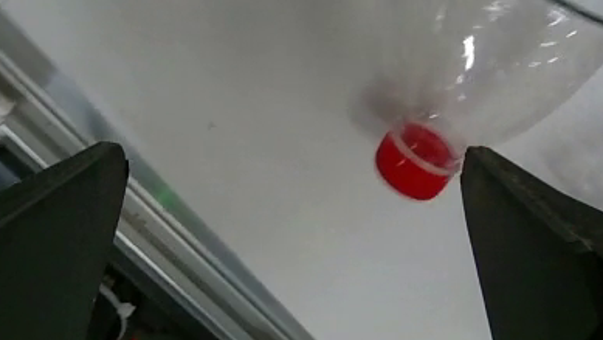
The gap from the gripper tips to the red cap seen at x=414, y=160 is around 10.0 centimetres.
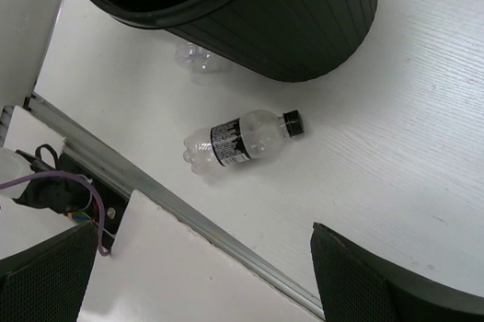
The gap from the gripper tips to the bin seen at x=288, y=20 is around 21.3 centimetres.
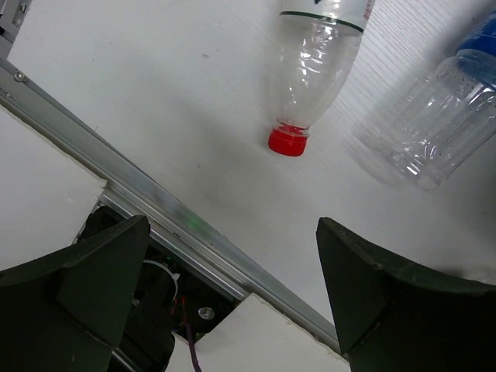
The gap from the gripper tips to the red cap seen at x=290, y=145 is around 11.9 centimetres.
